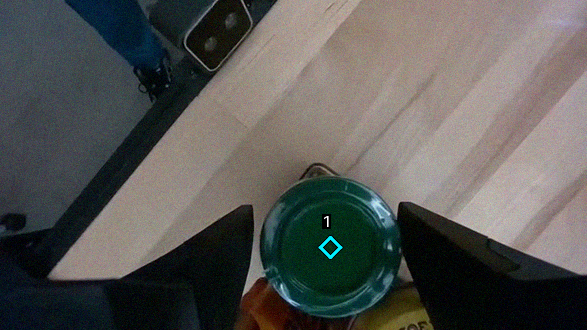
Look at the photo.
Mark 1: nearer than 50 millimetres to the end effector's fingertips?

yes

